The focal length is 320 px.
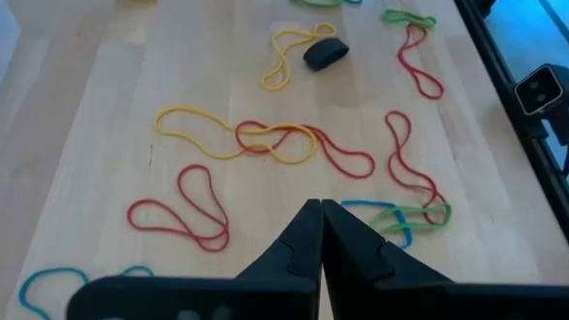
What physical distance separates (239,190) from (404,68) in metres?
0.255

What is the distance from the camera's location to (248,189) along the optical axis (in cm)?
27.7

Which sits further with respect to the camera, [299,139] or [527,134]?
[527,134]

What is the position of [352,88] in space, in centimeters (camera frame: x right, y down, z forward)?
(7.7, -8.1, 35.6)

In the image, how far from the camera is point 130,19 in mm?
359

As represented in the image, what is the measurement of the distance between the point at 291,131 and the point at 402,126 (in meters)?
0.122

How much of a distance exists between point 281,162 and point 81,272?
0.179 meters

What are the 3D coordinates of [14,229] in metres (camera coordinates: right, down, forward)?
(-0.205, 0.052, 0.234)

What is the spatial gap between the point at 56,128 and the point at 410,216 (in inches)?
12.98

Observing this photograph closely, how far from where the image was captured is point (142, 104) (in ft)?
1.000

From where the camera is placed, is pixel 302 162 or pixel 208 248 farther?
pixel 302 162

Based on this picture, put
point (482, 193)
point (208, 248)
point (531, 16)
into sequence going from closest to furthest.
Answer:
1. point (208, 248)
2. point (482, 193)
3. point (531, 16)

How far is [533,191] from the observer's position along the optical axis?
32.2 cm

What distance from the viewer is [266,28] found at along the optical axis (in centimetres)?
38.3

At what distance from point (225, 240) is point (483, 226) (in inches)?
9.35

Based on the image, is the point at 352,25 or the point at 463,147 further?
the point at 352,25

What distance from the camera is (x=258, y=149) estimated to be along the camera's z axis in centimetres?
29.8

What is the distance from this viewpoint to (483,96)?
380mm

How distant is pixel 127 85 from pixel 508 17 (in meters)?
2.512

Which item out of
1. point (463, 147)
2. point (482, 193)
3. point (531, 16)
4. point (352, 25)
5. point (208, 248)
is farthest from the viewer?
point (531, 16)

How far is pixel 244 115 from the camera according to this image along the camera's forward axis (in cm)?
31.5

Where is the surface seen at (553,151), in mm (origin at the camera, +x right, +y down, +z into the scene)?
(300, -10, 350)

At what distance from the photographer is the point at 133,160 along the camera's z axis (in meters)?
0.275
